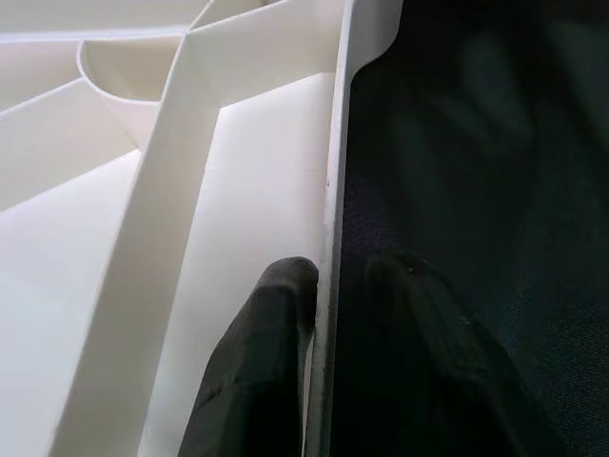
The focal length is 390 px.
Q1. depth of the spot at pixel (47, 166)
A1. I'd say 17.6 cm.

Q2. What's the depth to the spot at pixel (224, 109)?
A2. Roughly 18.1 cm.

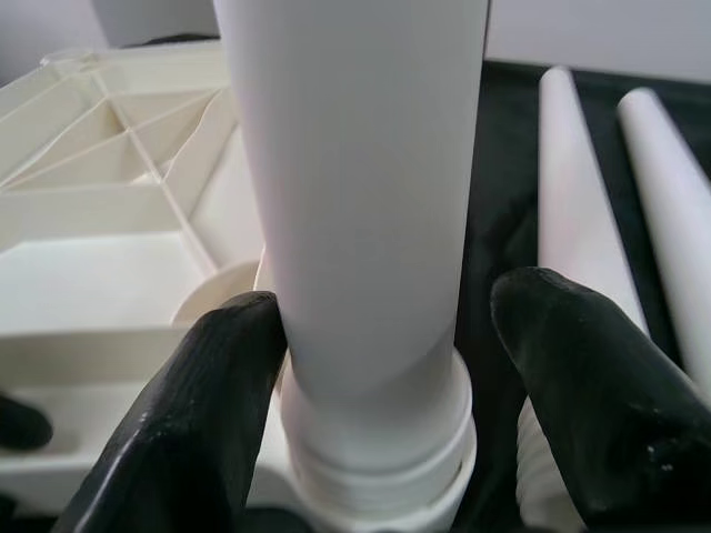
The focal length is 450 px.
Q3. depth of the spot at pixel (359, 275)
A3. I'd say 7.5 cm.

Q4. What's the depth to the spot at pixel (396, 161)?
A4. Roughly 6.6 cm.

